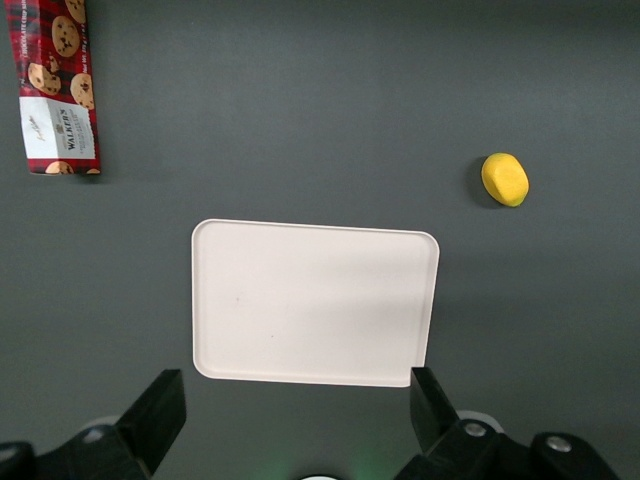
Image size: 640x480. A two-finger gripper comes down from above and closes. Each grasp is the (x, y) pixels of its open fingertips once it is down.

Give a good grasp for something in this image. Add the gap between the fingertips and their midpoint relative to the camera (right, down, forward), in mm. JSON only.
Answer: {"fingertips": [[499, 148], [501, 209]], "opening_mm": 89, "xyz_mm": [262, -97, 570]}

